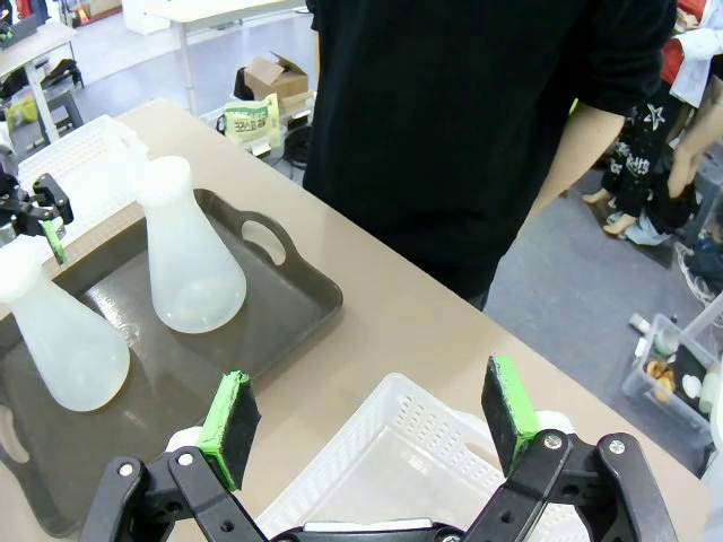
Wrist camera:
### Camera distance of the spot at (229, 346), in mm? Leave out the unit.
396

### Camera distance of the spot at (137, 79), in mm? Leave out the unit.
2856

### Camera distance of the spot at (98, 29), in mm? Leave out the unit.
4328

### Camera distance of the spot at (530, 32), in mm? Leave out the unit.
294

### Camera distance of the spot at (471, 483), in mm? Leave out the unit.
318

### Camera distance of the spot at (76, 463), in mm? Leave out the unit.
299

